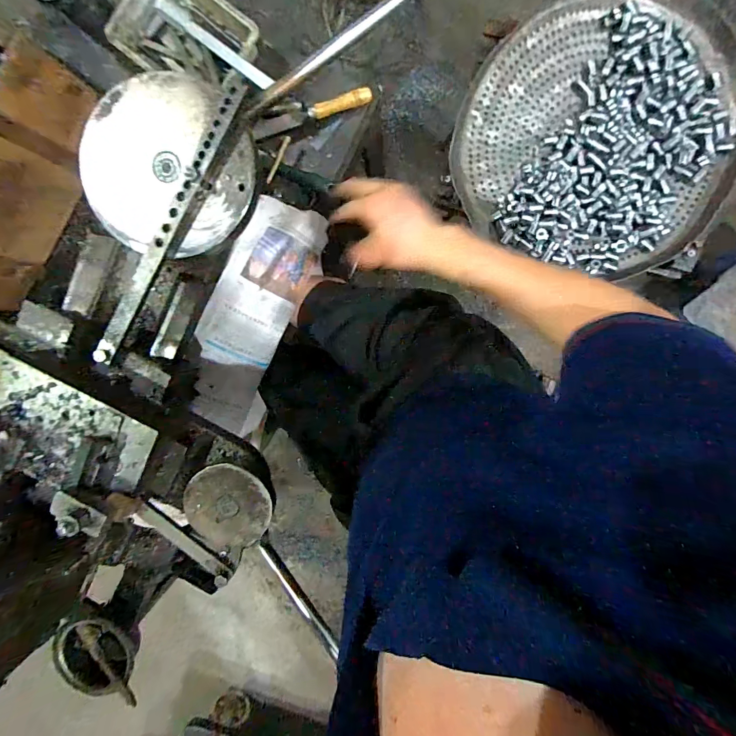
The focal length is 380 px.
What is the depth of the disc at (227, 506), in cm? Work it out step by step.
Edge pixels: (182, 506), (273, 506)
Actual size: about 10.2 cm
Size in the image = 273 - 182 = 91 px
Distance from the camera = focal length * actual size / size in the image = 380 * 10.2 / 91 = 42.6 cm
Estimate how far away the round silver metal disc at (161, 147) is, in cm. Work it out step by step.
Edge pixels: (177, 71), (177, 258)
Actual size: about 20.1 cm
Size in the image = 258 - 71 = 187 px
Distance from the camera = focal length * actual size / size in the image = 380 * 20.1 / 187 = 40.8 cm
